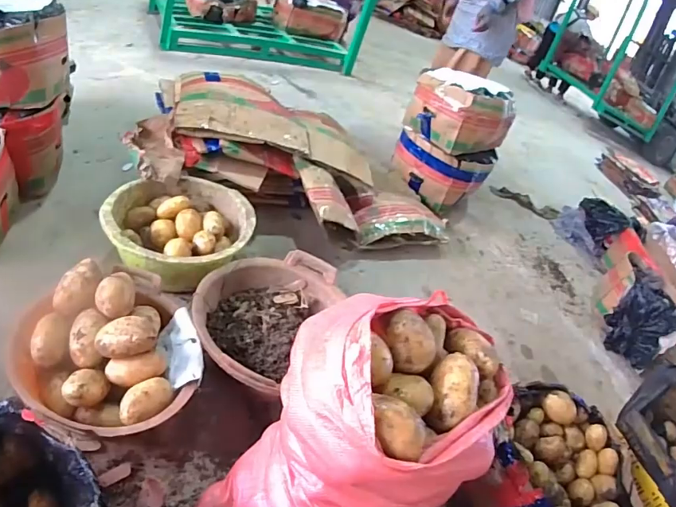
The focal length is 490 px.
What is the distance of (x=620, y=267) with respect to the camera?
1908 mm

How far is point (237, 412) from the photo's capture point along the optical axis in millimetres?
980

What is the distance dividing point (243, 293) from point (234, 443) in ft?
1.24

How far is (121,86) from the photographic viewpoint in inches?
81.63

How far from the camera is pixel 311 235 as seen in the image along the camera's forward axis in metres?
1.59

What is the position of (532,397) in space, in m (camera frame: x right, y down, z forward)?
(0.477, 0.322, 1.075)

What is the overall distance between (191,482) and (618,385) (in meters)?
1.60

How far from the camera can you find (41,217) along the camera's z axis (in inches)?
49.50

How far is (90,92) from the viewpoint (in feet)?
6.50

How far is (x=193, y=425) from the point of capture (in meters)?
0.92

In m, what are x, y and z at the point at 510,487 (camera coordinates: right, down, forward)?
(0.367, 0.448, 0.863)

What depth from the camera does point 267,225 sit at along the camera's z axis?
161.8 cm

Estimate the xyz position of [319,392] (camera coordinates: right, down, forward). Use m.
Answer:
(-0.020, 0.154, 0.530)

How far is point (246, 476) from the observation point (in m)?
0.79
